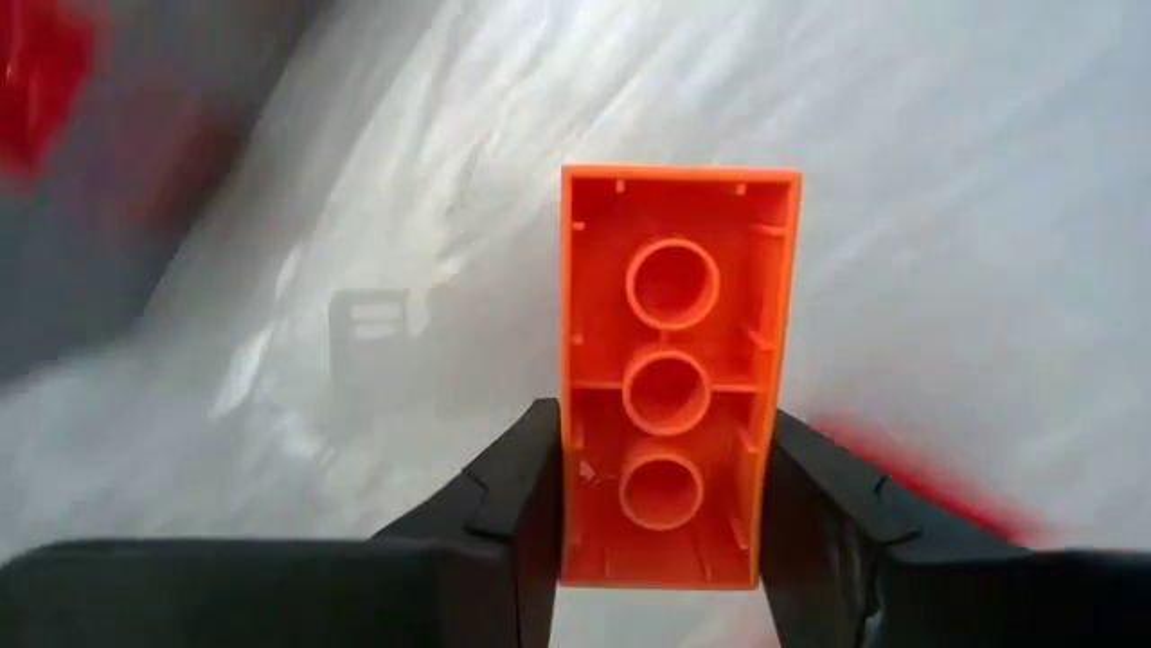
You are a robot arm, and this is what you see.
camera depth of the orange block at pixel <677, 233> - 3.3 inches.
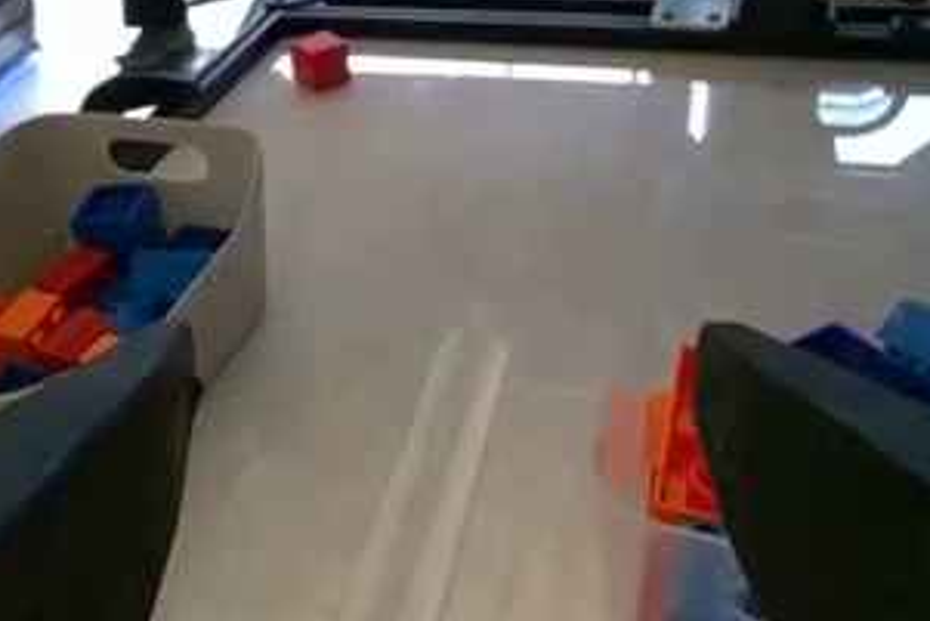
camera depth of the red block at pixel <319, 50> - 26.9 inches.
